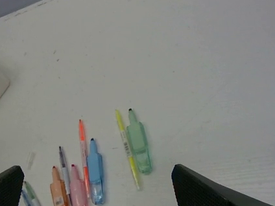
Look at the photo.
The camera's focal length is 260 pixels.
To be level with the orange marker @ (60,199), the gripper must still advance 10.8 cm.
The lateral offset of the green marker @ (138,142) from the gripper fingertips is 6.2 cm to the right.
